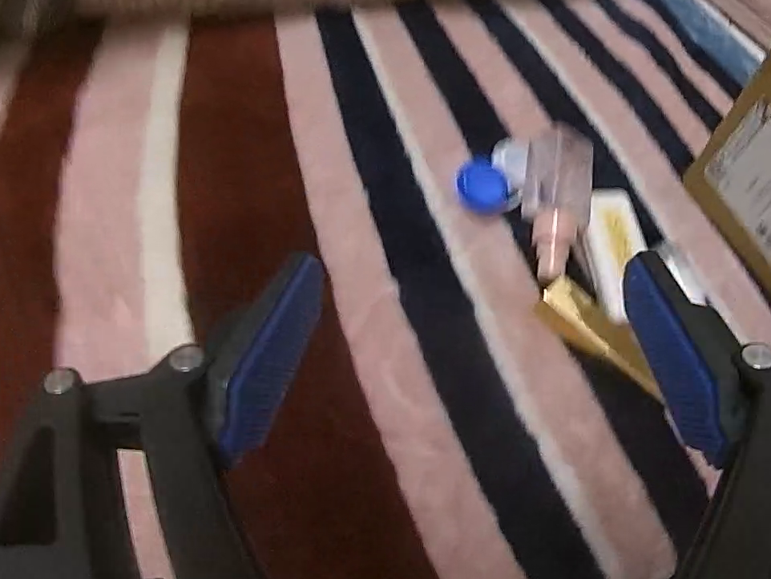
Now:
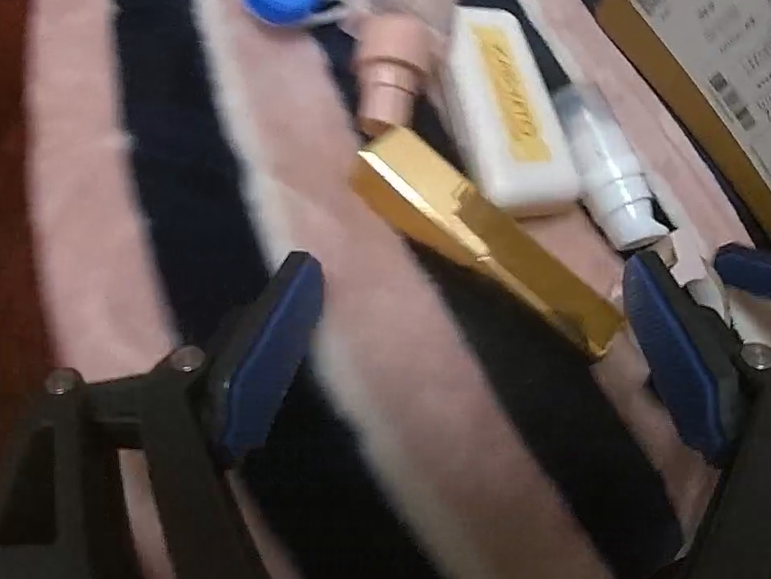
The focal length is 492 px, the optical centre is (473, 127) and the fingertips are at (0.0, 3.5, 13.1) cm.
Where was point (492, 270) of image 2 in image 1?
[612, 359]
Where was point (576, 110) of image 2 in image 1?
[665, 258]
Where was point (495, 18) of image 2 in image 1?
[615, 196]
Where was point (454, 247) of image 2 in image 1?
[592, 347]
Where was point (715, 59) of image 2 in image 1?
[759, 215]
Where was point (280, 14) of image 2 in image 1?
[484, 206]
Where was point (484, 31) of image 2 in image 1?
[608, 206]
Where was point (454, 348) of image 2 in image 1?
[591, 403]
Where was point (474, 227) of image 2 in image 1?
[602, 335]
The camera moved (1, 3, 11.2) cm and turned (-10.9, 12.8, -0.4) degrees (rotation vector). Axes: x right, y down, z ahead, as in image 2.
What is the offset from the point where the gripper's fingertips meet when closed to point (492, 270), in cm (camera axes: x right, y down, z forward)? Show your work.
Same point in image 1: (612, 359)
Lens distortion: too large to triangulate
Estimated depth ~ 12.7 cm
Right of the camera = (x - centre x) * depth / focal length = (492 - 473) * 12.7 / 492 = 0.5 cm
Down from the camera = (y - centre y) * depth / focal length = (270 - 127) * 12.7 / 492 = 3.7 cm
From the fingertips = (right, down, depth) - fingertips = (0.5, 3.7, 12.7) - (0.0, 3.5, 13.1) = (0.5, 0.2, -0.4) cm
Between the fingers? yes
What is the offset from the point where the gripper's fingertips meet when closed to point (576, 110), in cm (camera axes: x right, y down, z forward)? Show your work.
Same point in image 1: (665, 258)
Lens distortion: too large to triangulate
Estimated depth ~ 17.3 cm
Right of the camera = (x - centre x) * depth / focal length = (576 - 473) * 17.3 / 492 = 3.6 cm
Down from the camera = (y - centre y) * depth / focal length = (110 - 127) * 17.3 / 492 = -0.6 cm
From the fingertips = (right, down, depth) - fingertips = (3.6, -0.6, 17.3) - (0.0, 3.5, 13.1) = (3.6, -4.1, 4.2) cm
Between the fingers? no
